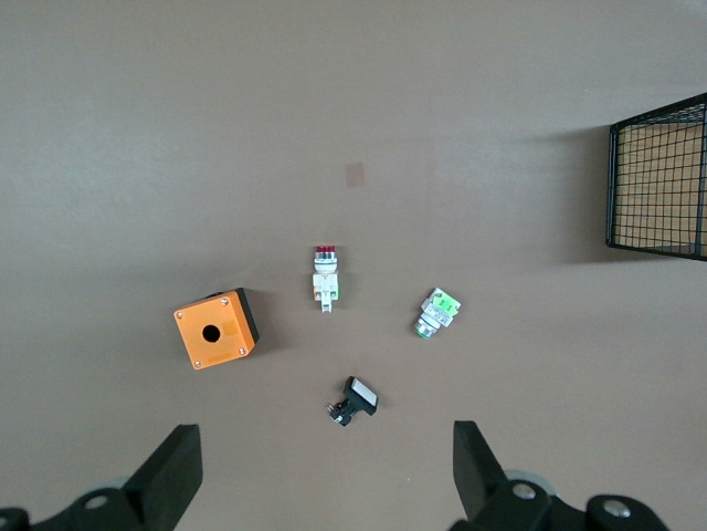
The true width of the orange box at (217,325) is 0.09 meters.
